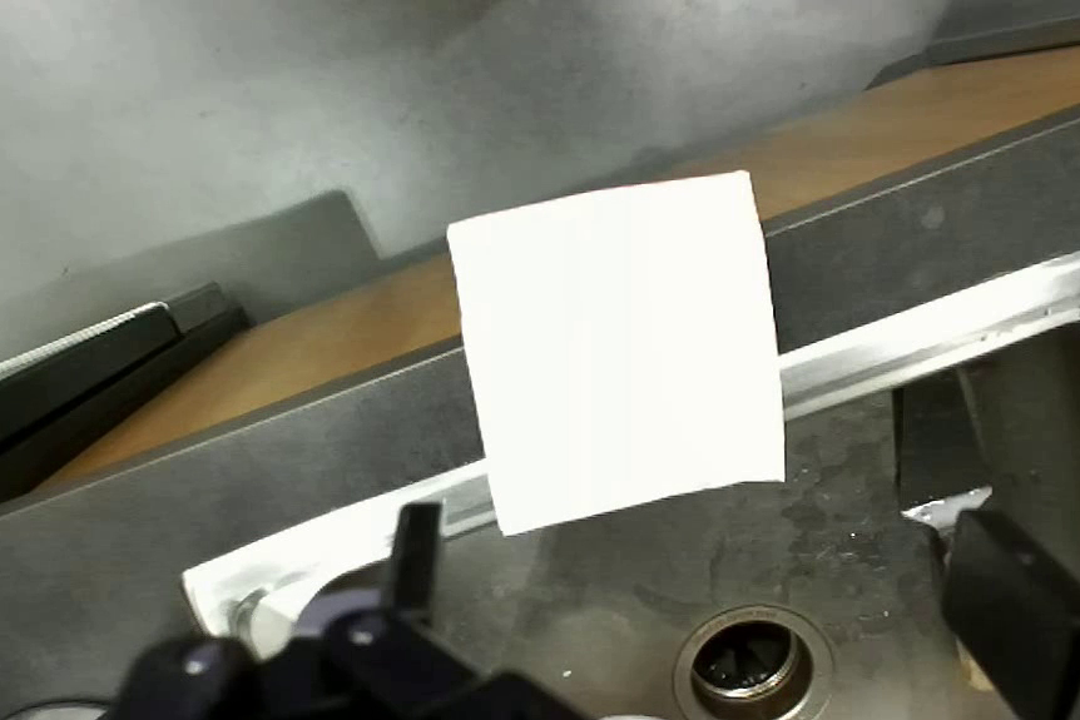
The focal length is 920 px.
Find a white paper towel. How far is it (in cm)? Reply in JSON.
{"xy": [612, 277], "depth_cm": 42.5}
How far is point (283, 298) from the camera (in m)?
1.24
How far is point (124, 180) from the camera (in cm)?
119.0
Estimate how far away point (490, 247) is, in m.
0.43
